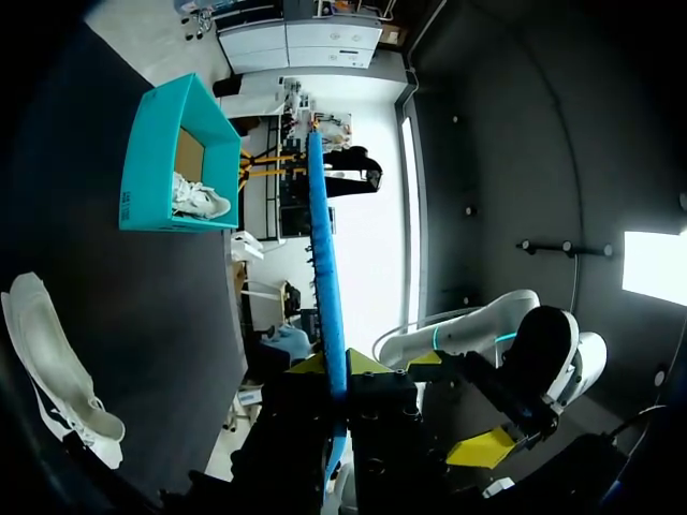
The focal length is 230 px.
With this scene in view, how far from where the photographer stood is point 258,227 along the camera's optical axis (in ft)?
10.012

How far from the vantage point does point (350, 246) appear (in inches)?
128.37

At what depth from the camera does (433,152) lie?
2.895 meters

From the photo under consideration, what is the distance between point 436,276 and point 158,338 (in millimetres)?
3257

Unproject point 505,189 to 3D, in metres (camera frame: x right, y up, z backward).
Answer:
(1.944, 0.876, -2.075)

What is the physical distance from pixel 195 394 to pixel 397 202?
133.96 inches

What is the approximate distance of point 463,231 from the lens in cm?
301.1

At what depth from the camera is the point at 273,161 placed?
2533 mm

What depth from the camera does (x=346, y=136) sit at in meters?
3.088

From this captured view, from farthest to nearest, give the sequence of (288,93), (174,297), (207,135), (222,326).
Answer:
1. (288,93)
2. (222,326)
3. (207,135)
4. (174,297)

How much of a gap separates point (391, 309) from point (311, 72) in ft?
12.337

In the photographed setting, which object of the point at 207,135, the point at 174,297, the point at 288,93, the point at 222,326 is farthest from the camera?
the point at 288,93

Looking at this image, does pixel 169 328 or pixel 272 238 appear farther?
pixel 272 238

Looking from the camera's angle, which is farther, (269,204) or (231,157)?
(269,204)

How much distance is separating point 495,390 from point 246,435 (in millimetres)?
3384

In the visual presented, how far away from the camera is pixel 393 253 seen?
133.64 inches

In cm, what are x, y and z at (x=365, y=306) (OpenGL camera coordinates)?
(36.7, -66.0, -340.3)

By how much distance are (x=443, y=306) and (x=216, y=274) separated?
3172 millimetres

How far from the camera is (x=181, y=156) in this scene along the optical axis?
1.493 feet

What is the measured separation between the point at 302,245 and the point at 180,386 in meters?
2.811

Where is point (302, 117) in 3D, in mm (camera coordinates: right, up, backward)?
(-580, 2156, -2825)

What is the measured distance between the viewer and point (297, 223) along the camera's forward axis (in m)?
2.707

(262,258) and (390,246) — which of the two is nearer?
(262,258)
